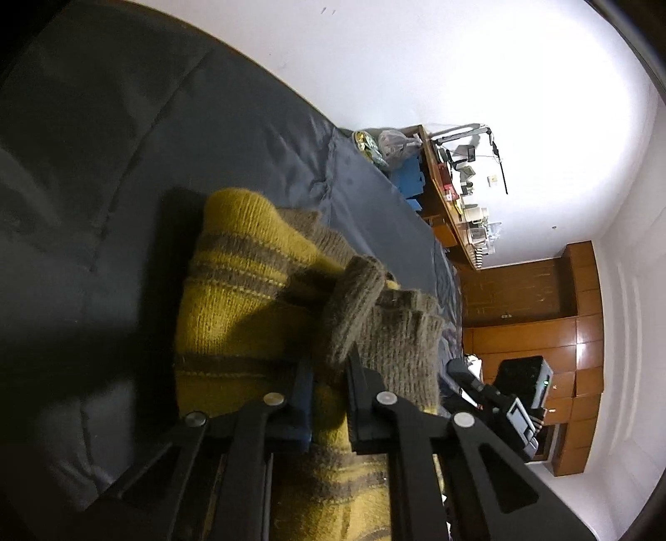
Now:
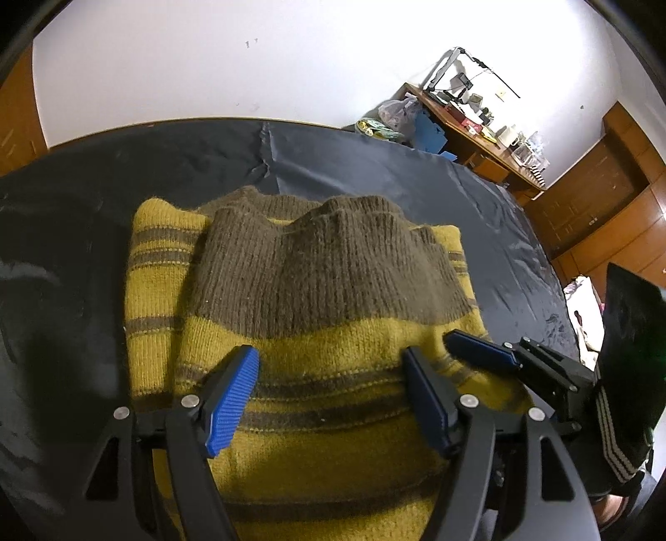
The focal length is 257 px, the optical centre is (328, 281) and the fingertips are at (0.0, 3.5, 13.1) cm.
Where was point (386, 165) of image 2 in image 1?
[400, 226]
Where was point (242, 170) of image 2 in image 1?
[307, 179]
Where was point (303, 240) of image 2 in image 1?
[388, 323]
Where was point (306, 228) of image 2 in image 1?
[389, 310]
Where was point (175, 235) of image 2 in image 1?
[280, 263]
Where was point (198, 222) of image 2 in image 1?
[308, 253]
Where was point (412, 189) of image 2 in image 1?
[406, 253]
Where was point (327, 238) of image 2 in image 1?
[408, 333]
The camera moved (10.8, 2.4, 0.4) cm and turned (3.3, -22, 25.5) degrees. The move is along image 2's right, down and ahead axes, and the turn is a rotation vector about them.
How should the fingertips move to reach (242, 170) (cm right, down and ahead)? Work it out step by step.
Match in image 1: (307, 179)
Lens distortion: noticeable, but triangulation still works here
Without the rotation = (307, 179) rotated by (-3.3, 22, -25.5) degrees = (365, 192)
Parallax in x = 365 − 242 = 123 px
Pixels from centre = 365 − 328 = 37 px
Depth = (focal length × move right − pixels from centre × move ahead) ÷ parallax = (257 × 10.8 − 37 × 0.4) ÷ 123 = (2775.6 − 14.8) ÷ 123 = 2760.8 ÷ 123 = 22.4 cm
Right of the camera ≈ -8.4 cm
Down from the camera ≈ -10.9 cm
From the fingertips = (right, down, depth) − fingertips = (-8.4, -10.9, 22.4) − (0.0, 3.5, 13.1) = (-8.4, -14.4, 9.3) cm
Would the fingertips close on that exact spot? no
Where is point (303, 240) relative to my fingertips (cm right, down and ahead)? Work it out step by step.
Match in image 1: (388, 323)
Lens distortion: small
Without the rotation = (388, 323) rotated by (-3.3, 22, -25.5) degrees = (527, 287)
Parallax in x = 527 − 303 = 224 px
Pixels from centre = 527 − 328 = 199 px
Depth = (focal length × move right − pixels from centre × move ahead) ÷ parallax = (257 × 10.8 − 199 × 0.4) ÷ 224 = (2775.6 − 79.6) ÷ 224 = 2696 ÷ 224 = 12.0 cm
Right of the camera = (x − centre x) × depth ÷ focal length = (303 − 328) × 12.0 ÷ 257 = -1.2 cm
Down from the camera = (y − centre y) × depth ÷ focal length = (240 − 281) × 12.0 ÷ 257 = -1.9 cm
From the fingertips = (right, down, depth) − fingertips = (-1.2, -1.9, 12.0) − (0.0, 3.5, 13.1) = (-1.2, -5.4, -1.1) cm
Would the fingertips close on that exact spot? no
